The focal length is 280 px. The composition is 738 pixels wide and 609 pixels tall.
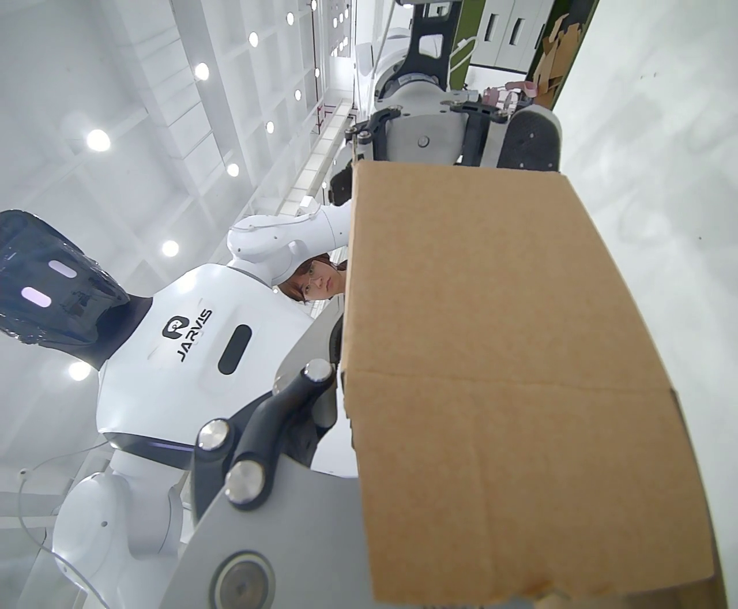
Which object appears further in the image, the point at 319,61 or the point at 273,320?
the point at 319,61

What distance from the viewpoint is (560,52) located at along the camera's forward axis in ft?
2.148

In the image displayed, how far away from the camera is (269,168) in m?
5.792

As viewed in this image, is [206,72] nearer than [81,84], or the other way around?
[81,84]

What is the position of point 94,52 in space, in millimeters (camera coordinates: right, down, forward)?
(-3324, -2929, 2959)

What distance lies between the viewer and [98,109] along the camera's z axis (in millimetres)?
3189

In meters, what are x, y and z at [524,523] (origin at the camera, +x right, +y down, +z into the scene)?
(0.030, 0.043, 0.047)

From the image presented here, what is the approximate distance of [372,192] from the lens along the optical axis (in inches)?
3.46

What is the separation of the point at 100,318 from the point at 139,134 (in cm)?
486.7

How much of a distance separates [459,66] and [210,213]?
16.819ft

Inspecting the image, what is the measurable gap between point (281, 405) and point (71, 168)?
15.956 feet

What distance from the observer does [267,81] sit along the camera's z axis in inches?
203.91

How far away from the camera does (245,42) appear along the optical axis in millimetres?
4400

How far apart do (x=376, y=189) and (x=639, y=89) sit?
41.4 cm

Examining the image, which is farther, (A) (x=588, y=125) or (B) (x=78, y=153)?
(B) (x=78, y=153)

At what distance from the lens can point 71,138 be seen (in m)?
3.016

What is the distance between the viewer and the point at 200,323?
0.348 m

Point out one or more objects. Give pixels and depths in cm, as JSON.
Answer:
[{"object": "carton panel", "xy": [508, 356], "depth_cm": 6.2}]
